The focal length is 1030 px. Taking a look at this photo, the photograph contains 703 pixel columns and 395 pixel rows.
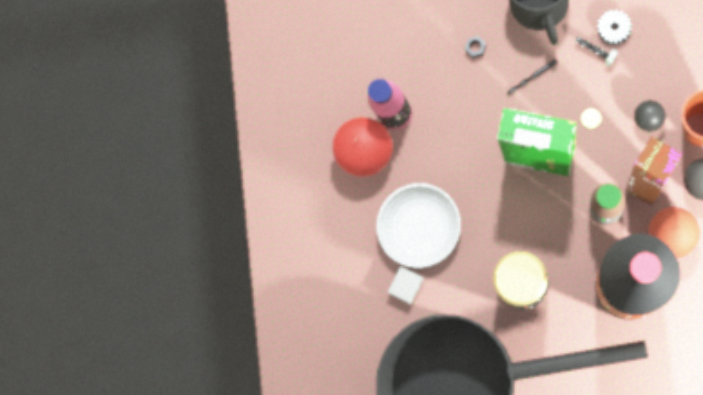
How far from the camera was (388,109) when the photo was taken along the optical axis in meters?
1.333

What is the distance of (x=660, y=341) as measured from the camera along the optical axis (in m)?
1.314

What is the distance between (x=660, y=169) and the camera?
1.157 meters

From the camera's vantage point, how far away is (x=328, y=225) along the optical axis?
1.429 meters

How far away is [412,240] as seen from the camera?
1398mm

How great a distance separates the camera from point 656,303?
42.85 inches

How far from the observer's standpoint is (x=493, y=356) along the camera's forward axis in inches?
53.26

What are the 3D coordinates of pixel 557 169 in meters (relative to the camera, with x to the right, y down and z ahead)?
(0.270, -0.036, 1.336)

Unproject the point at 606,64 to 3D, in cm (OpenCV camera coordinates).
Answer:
(34.5, -18.1, 137.1)

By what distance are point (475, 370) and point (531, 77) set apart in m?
0.404

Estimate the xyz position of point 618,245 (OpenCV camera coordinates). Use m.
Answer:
(0.293, 0.053, 1.107)

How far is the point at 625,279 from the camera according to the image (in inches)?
42.10

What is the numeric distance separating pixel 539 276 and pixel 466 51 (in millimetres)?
356

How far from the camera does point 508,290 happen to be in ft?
4.085
